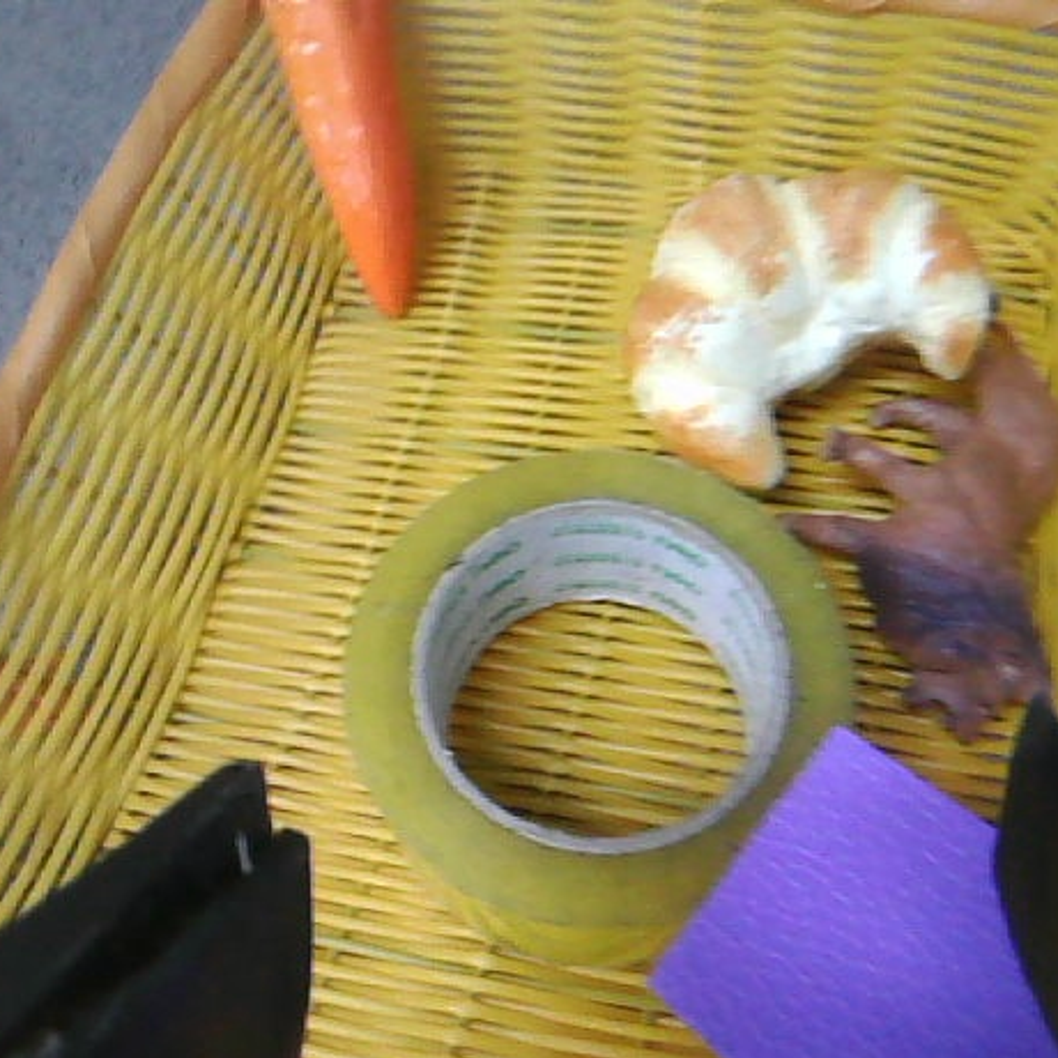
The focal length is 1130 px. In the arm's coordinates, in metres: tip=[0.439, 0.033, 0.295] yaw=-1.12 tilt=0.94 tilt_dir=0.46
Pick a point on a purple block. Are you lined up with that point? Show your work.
Purple block: at (845, 967)
Where the gripper would land if lowered straight down: (657, 1015)
Gap right in the picture ≈ 0.033 m
Gap up in the picture ≈ 0.005 m
Picture right, in the arm's axes = (cos(yaw), sin(yaw)) = (cos(-1.12), sin(-1.12)) = (0.436, -0.900)
Picture up, in the arm's axes = (-sin(yaw), cos(yaw)) = (0.900, 0.436)
Move = gap right × picture right + gap up × picture up = 0.033 × (0.436, -0.900) + 0.005 × (0.900, 0.436) = (0.019, -0.028) m
Goal = tip + move = (0.439, 0.033) + (0.019, -0.028) = (0.458, 0.005) m
Distance to move = √(0.019² + (-0.028)²) = 0.034 m
Lined up (within 0.02 m)? 0.034 ≥ 0.02, so no
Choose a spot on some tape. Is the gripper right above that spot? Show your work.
Tape: at (573, 527)
Where the gripper would land if lowered straight down: (657, 1015)
Gap right in the picture ≈ -0.017 m
Gap up in the picture ≈ 0.112 m
Picture right, in the arm's axes = (cos(yaw), sin(yaw)) = (cos(-1.12), sin(-1.12)) = (0.436, -0.900)
Picture up, in the arm's axes = (-sin(yaw), cos(yaw)) = (0.900, 0.436)
Move = gap right × picture right + gap up × picture up = -0.017 × (0.436, -0.900) + 0.112 × (0.900, 0.436) = (0.093, 0.064) m
Goal = tip + move = (0.439, 0.033) + (0.093, 0.064) = (0.532, 0.097) m
Distance to move = √(0.093² + 0.064²) = 0.113 m
Lined up (within 0.02 m)? 0.113 ≥ 0.02, so no
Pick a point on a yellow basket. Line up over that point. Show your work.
Yellow basket: at (146, 541)
Where the gripper would land if lowered straight down: (657, 1015)
Gap right in the picture ≈ -0.130 m
Gap up in the picture ≈ 0.123 m
Picture right, in the arm's axes = (cos(yaw), sin(yaw)) = (cos(-1.12), sin(-1.12)) = (0.436, -0.900)
Picture up, in the arm's axes = (-sin(yaw), cos(yaw)) = (0.900, 0.436)
Move = gap right × picture right + gap up × picture up = -0.130 × (0.436, -0.900) + 0.123 × (0.900, 0.436) = (0.054, 0.171) m
Goal = tip + move = (0.439, 0.033) + (0.054, 0.171) = (0.493, 0.204) m
Distance to move = √(0.054² + 0.171²) = 0.179 m
Already lined up (within 0.02 m)? 0.179 ≥ 0.02, so no
